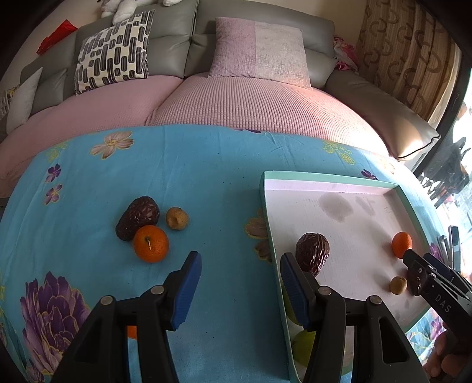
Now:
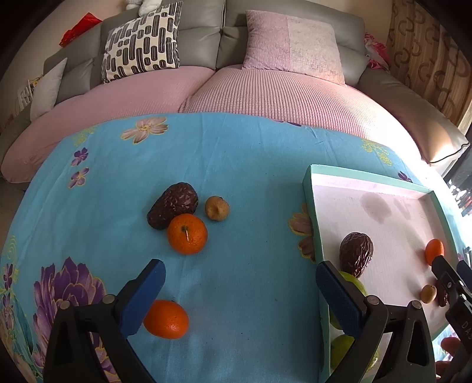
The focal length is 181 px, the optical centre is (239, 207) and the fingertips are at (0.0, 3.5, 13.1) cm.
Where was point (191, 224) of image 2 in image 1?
[153, 234]
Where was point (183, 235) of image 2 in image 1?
[146, 245]
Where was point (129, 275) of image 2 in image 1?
[102, 285]
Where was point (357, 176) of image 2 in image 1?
[314, 178]
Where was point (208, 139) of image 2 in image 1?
[169, 153]
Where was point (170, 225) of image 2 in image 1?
[135, 236]
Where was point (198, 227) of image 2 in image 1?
[159, 236]
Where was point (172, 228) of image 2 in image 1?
[137, 239]
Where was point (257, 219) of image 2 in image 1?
[214, 226]
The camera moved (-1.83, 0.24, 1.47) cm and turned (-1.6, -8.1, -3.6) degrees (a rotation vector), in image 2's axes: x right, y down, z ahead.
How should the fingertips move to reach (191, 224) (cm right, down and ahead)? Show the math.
Match in image 1: (153, 234)
Lens distortion: small
Without the rotation = (153, 234) rotated by (1.6, 8.1, 3.6) degrees = (182, 223)
Parallax in x = 182 - 191 = -9 px, too small to triangulate
Depth by eye ≈ 14.8 cm
Right of the camera = (x - centre x) * depth / focal length = (191 - 239) * 14.8 / 181 = -3.9 cm
Down from the camera = (y - centre y) * depth / focal length = (224 - 207) * 14.8 / 181 = 1.4 cm
Offset = (right, down, depth) - fingertips = (-3.9, 1.4, 14.8) - (0.0, 3.5, 13.1) = (-3.9, -2.1, 1.7) cm
Between the fingers? no
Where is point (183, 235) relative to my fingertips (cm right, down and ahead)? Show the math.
Match in image 1: (146, 245)
Lens distortion: too large to triangulate
Depth by eye ≈ 14.2 cm
Right of the camera = (x - centre x) * depth / focal length = (183 - 239) * 14.2 / 181 = -4.4 cm
Down from the camera = (y - centre y) * depth / focal length = (235 - 207) * 14.2 / 181 = 2.2 cm
Offset = (right, down, depth) - fingertips = (-4.4, 2.2, 14.2) - (0.0, 3.5, 13.1) = (-4.4, -1.3, 1.1) cm
Between the fingers? maybe
